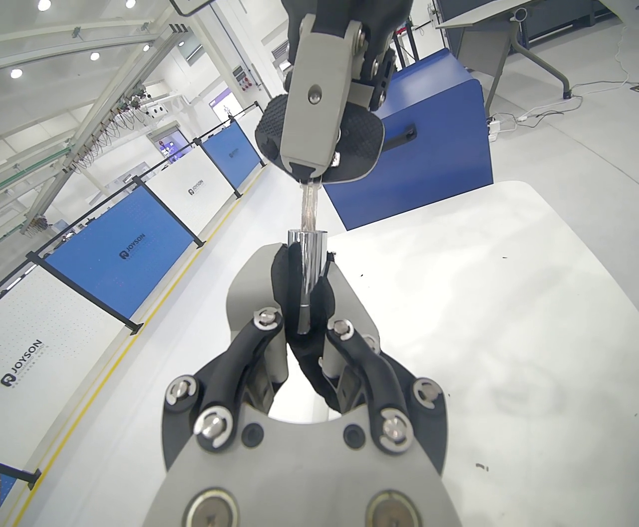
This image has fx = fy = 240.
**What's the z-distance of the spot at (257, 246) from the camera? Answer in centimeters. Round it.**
246 centimeters

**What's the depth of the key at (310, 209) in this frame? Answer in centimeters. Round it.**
11 centimeters

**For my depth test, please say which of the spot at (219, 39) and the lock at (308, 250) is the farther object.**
the spot at (219, 39)

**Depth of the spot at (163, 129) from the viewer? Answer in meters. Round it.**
5.00 meters

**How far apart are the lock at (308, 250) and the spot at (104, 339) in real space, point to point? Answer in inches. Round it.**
135 inches

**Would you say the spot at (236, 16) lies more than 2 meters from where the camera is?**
yes

